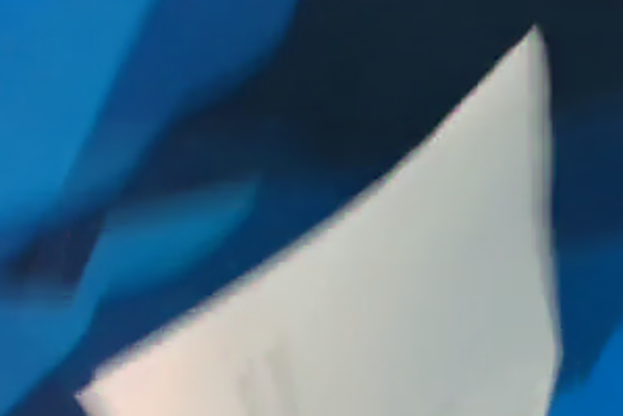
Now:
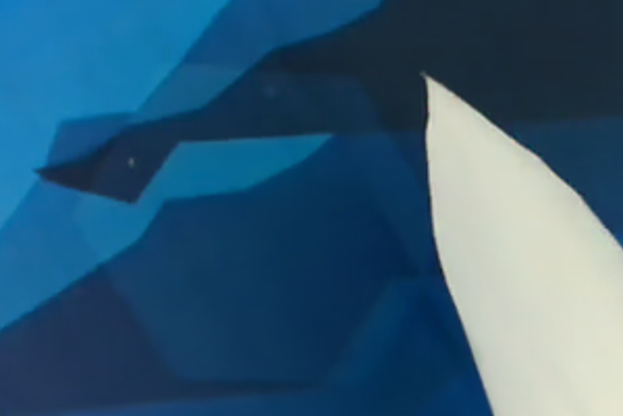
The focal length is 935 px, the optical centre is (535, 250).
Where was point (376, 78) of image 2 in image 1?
[297, 109]
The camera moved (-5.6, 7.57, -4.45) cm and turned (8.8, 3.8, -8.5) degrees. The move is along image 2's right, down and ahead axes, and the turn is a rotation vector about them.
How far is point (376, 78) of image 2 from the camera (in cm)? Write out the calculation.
Same point in image 1: (297, 109)
Lens distortion: small
Without the rotation = (297, 109) rotated by (-8.8, -3.8, 8.5) degrees = (247, 214)
Parallax in y = 214 - 78 = 136 px
Pixels from centre = 214 - 250 = -36 px
Depth = (focal length · move down - pixels from centre · move ahead) / parallax = (935 · 7.57 - (-36) · (-4.45)) / 136 = (7077.95 - 160.2) / 136 = 6917.75 / 136 = 50.9 cm
